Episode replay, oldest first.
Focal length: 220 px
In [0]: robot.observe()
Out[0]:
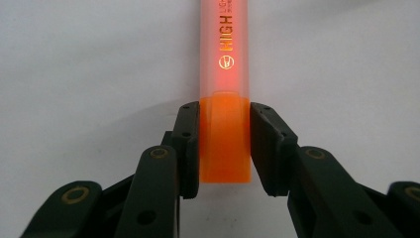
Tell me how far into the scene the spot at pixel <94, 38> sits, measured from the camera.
119 millimeters or so.

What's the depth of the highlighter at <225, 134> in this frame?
Approximately 92 millimeters.

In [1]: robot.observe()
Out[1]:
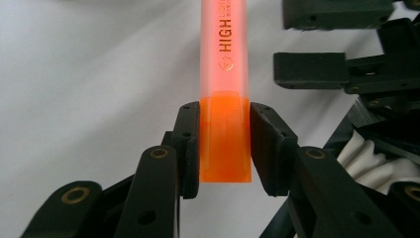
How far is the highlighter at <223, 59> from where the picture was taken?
Estimated at 95 millimeters.

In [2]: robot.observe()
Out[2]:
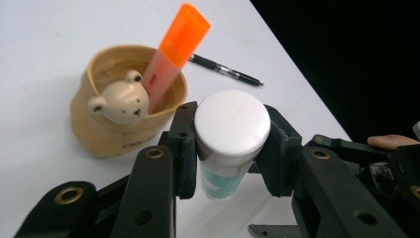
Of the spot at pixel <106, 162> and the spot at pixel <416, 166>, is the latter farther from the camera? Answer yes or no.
no

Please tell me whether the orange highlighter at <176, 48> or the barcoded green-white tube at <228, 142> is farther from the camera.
I think the orange highlighter.

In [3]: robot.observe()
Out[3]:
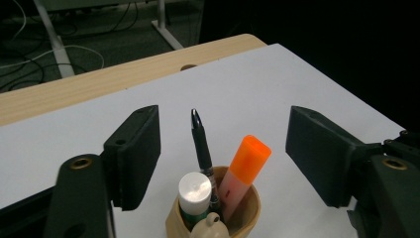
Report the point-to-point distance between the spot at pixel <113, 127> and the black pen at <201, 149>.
It's about 187 millimeters.

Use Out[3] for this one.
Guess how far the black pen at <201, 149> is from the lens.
Roughly 185 millimeters.

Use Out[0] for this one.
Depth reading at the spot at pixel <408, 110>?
Depth: 142 millimeters.

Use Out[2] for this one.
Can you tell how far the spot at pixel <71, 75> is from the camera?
Maybe 215 millimeters.

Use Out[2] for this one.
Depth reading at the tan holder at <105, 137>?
Maybe 162 millimeters.

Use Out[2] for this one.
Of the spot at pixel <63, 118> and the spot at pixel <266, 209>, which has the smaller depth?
The nearer one is the spot at pixel <63, 118>.

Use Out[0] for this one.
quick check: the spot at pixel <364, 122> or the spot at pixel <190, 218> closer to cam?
The spot at pixel <190, 218> is closer to the camera.

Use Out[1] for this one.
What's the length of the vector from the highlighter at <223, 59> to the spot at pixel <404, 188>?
Roughly 76 millimeters.

